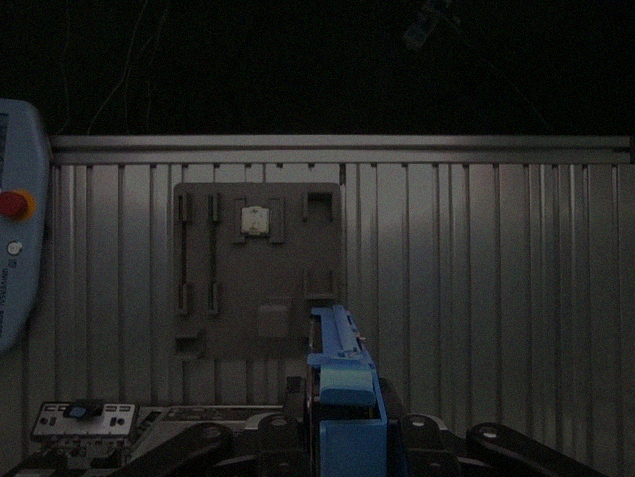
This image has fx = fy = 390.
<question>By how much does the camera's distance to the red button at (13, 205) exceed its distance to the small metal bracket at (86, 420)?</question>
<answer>7.5 centimetres.</answer>
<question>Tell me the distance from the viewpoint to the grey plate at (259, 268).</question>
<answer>48.0 centimetres.</answer>
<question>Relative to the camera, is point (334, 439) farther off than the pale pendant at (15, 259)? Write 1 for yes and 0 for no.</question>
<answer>0</answer>
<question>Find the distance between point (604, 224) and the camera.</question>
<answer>50.5 centimetres.</answer>
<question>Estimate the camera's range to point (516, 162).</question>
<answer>50.1 centimetres.</answer>
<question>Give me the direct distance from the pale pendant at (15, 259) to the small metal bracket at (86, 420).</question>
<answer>21.7 centimetres.</answer>
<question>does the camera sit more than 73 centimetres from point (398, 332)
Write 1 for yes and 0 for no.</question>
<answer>0</answer>
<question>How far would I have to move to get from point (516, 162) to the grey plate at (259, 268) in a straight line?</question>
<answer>35.3 centimetres.</answer>
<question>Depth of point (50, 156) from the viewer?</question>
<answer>46.4 centimetres.</answer>
